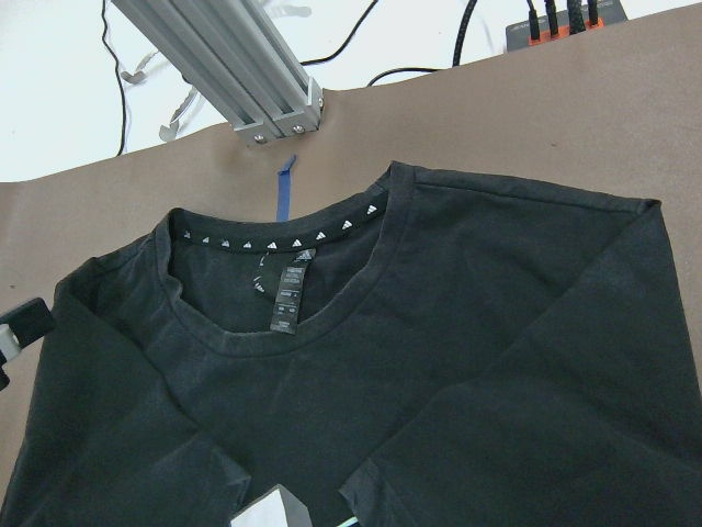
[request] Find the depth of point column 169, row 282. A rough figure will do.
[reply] 0.37 m.
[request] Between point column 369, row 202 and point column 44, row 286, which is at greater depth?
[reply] Point column 44, row 286.
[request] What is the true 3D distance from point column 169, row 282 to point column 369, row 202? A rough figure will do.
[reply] 0.16 m.
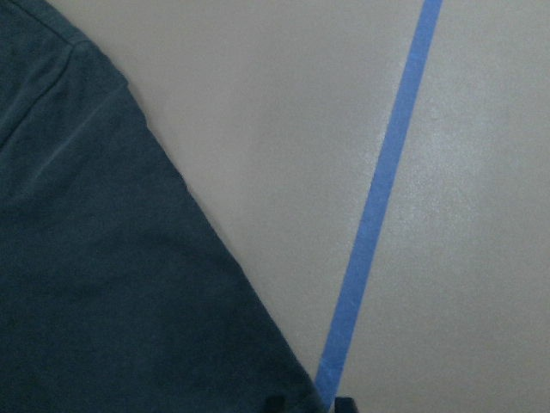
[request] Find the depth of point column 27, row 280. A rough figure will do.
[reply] 0.19 m.
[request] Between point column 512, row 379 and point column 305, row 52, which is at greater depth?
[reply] Point column 305, row 52.
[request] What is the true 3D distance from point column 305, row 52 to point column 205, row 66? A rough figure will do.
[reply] 0.06 m.
